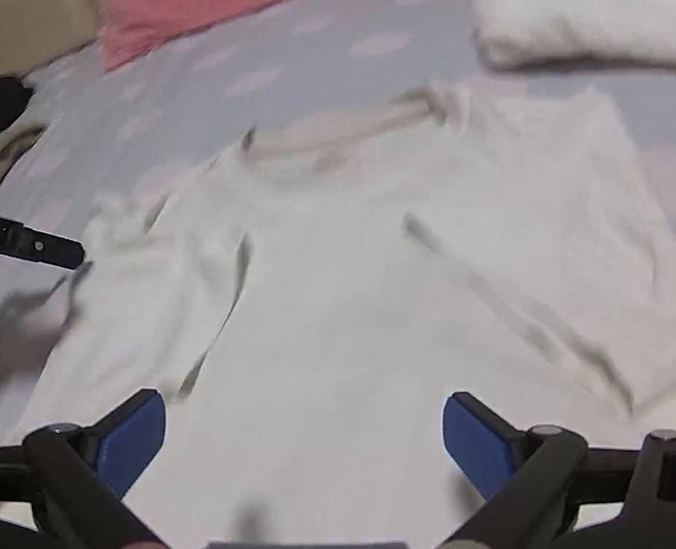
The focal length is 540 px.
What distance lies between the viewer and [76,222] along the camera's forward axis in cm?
48.1

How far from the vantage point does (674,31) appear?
13.67 inches

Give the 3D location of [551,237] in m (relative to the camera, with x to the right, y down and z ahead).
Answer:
(0.114, -0.020, 0.278)

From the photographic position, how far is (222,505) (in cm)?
21.8

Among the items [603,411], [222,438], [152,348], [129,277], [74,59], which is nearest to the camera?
[603,411]

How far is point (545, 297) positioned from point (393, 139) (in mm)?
197

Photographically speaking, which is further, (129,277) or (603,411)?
(129,277)

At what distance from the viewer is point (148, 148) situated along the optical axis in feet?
1.805

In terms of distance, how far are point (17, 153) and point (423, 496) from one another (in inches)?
30.20

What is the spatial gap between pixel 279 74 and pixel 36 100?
0.670 m

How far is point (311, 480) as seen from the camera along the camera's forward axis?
0.216m

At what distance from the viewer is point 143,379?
291 mm

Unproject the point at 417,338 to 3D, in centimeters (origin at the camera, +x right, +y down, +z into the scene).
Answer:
(3.8, 3.0, 25.5)

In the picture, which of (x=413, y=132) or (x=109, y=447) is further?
(x=413, y=132)

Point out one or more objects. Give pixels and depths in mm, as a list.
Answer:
- white T-shirt (388, 254): 305 mm
- folded white garment (598, 11): 379 mm
- polka-dot bedsheet (316, 22): 691 mm

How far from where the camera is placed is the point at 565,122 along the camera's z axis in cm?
34.7

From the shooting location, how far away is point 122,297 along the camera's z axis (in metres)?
0.346

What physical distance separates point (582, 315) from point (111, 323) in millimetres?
271
